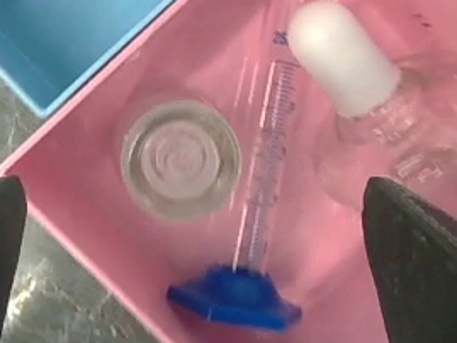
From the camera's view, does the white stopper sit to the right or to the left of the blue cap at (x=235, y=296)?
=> right
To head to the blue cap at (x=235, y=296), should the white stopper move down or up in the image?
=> down
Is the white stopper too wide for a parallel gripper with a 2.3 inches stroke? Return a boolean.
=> False
